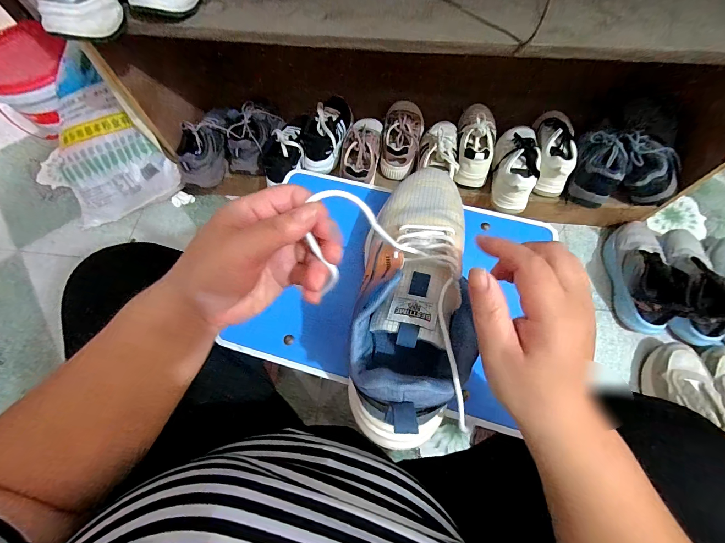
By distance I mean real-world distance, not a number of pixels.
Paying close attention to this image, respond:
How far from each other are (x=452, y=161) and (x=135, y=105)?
0.698 meters

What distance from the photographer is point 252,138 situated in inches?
30.12

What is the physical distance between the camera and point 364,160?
2.502ft

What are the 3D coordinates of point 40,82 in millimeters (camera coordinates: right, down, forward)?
(-836, -491, 811)

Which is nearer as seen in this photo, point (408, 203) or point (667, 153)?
point (408, 203)

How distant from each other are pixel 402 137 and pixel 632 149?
522 mm

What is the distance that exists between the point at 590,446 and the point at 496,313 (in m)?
0.094

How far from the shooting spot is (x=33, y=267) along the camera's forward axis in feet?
2.753

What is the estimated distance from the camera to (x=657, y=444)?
0.302 meters

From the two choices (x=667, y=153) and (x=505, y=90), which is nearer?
(x=667, y=153)

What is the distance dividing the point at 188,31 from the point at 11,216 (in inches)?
37.01

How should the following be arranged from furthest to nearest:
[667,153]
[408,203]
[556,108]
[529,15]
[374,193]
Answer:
[556,108] > [667,153] > [529,15] > [374,193] > [408,203]

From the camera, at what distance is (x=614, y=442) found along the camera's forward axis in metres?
0.191

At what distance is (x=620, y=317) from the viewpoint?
767 mm

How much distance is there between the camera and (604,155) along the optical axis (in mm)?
711

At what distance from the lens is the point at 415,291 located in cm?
27.3

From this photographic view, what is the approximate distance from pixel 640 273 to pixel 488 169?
16.76 inches

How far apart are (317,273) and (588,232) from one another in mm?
941

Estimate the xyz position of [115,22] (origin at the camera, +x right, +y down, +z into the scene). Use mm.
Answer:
(-386, -389, 487)

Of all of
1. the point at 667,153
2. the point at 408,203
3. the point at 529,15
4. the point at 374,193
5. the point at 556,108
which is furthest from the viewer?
the point at 556,108

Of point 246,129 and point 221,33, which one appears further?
point 246,129

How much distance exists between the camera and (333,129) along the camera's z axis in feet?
2.543

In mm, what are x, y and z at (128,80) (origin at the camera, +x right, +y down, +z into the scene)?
(-467, -382, 623)
